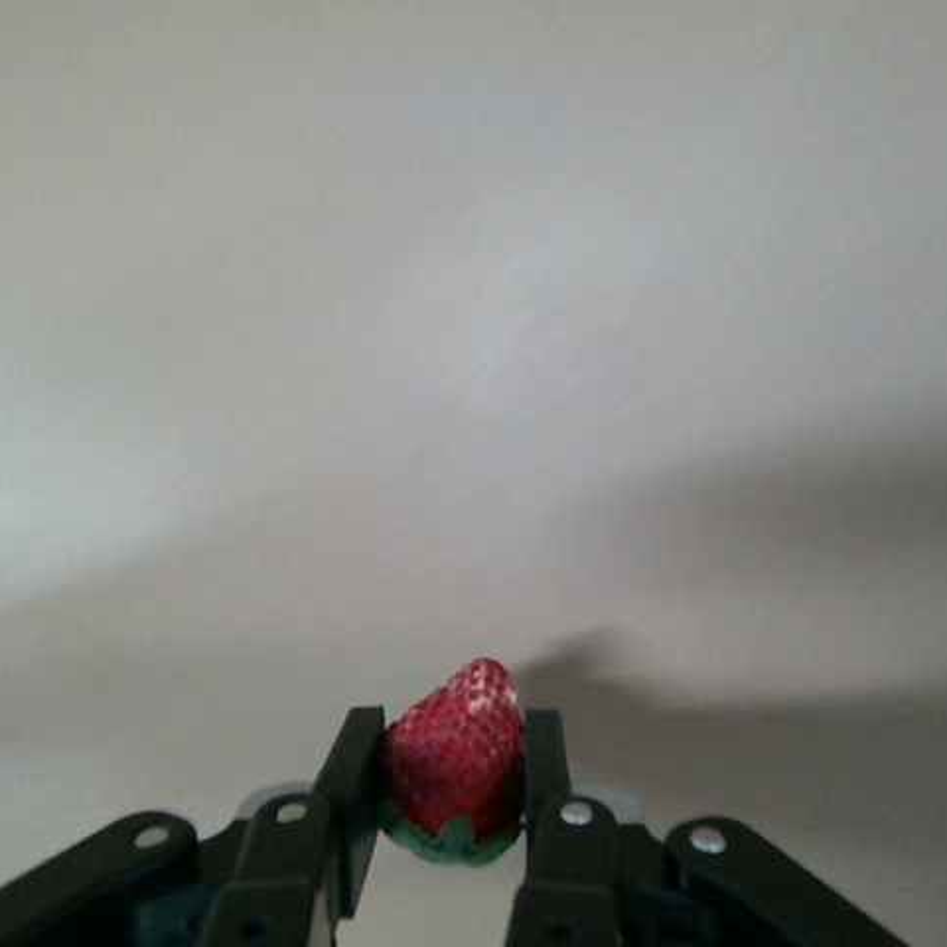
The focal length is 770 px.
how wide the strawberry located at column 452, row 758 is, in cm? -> About 2.6cm.
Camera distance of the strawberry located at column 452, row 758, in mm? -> About 138mm.
